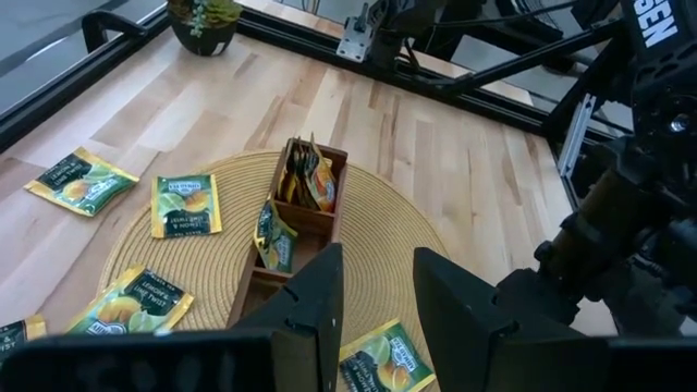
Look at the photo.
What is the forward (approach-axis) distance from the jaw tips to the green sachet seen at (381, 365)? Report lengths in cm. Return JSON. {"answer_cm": 15.4}
